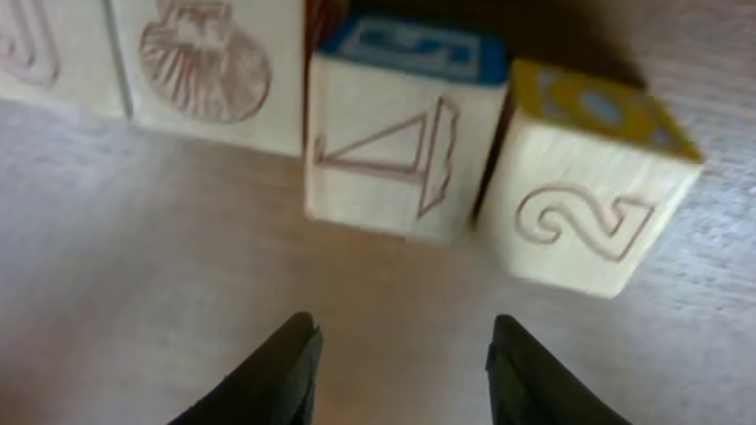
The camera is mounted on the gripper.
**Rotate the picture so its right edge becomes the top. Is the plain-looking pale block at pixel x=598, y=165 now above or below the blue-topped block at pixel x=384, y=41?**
above

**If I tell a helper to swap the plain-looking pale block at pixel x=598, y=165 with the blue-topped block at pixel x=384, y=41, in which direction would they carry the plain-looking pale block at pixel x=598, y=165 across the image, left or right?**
left

